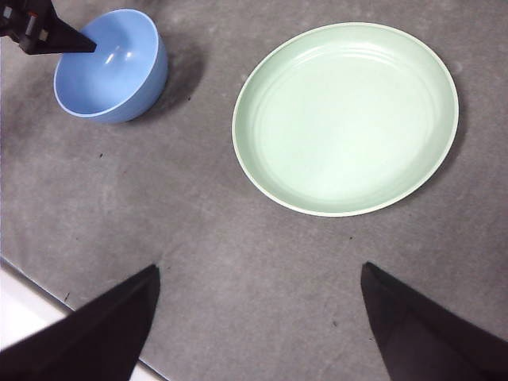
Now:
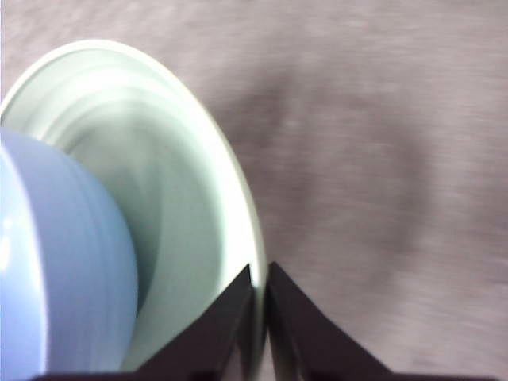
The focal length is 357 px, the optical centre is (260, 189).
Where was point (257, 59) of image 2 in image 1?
out of view
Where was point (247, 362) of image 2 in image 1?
on the gripper
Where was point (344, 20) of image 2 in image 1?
out of view
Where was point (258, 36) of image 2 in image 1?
out of view
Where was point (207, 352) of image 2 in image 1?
on the gripper
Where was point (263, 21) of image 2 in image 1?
out of view
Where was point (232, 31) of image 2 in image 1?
out of view
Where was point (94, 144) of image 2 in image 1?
out of view
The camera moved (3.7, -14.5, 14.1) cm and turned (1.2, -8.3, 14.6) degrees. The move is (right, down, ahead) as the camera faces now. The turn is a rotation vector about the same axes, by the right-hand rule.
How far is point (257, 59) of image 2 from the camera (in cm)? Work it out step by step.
Match in image 1: out of view, so can't triangulate
Depth by eye ≈ 29.6 cm
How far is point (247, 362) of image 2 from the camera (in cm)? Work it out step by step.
Match in image 1: it moves with the camera, so can't triangulate
Depth by eye ≈ 9.9 cm
